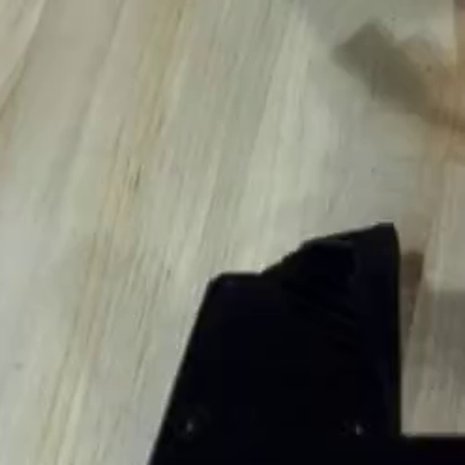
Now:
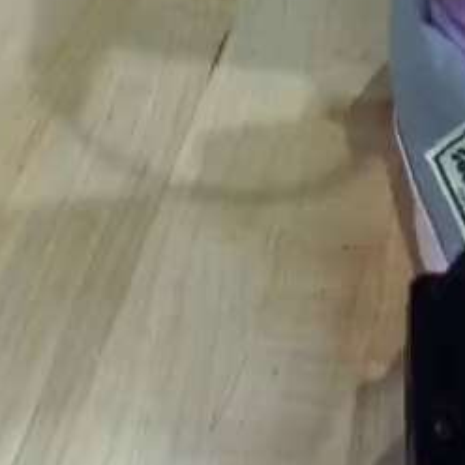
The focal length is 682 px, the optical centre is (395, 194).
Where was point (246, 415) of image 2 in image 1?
[353, 202]
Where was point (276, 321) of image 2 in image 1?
[374, 131]
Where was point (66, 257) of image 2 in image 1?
[220, 85]
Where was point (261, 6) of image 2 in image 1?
out of view
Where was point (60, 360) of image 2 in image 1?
[224, 163]
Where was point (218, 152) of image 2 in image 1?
out of view
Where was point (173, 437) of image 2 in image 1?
[303, 217]
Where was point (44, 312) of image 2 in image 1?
[209, 127]
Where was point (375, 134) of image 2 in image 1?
out of view
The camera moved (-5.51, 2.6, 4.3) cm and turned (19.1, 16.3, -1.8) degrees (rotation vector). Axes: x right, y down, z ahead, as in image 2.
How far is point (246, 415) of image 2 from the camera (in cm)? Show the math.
Match in image 1: (353, 202)
Lens distortion: small
With the camera's turn undone = (353, 202) rotated by (-19.1, -16.3, 1.8) degrees = (133, 444)
Disparity in x = 133 - 246 = -113 px
Pixels from centre = 133 - 395 = -262 px
Depth = (focal length × move right - pixels from centre × move ahead) / disparity = (682 × (-5.51) - (-262) × 4.3) / (-113) = (-3757.82 - (-1126.6)) / (-113) = -2631.22 / (-113) = 23.3 cm
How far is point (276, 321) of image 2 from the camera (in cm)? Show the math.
Match in image 1: (374, 131)
Lens distortion: small
With the camera's turn undone = (374, 131) rotated by (-19.1, -16.3, 1.8) degrees = (166, 362)
Disparity in x = 166 - 276 = -110 px
Pixels from centre = 166 - 395 = -229 px
Depth = (focal length × move right - pixels from centre × move ahead) / disparity = (682 × (-5.51) - (-229) × 4.3) / (-110) = (-3757.82 - (-984.7)) / (-110) = -2773.12 / (-110) = 25.2 cm
